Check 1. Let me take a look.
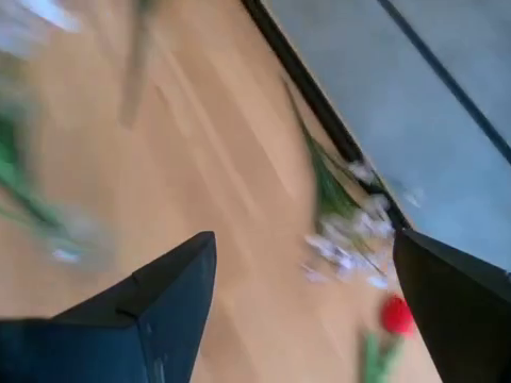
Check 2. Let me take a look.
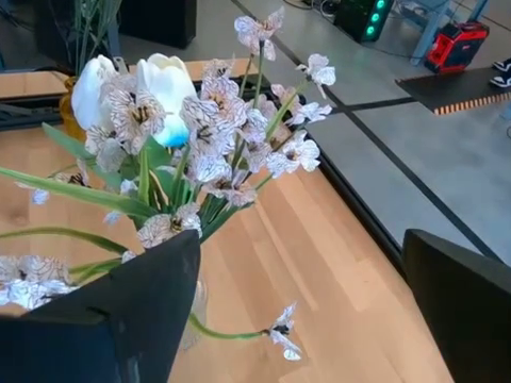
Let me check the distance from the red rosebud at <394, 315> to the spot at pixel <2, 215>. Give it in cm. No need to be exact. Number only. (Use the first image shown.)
49
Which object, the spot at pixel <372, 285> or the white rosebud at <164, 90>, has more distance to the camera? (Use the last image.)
spot at pixel <372, 285>
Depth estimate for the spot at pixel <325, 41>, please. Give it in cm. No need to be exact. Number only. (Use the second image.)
309
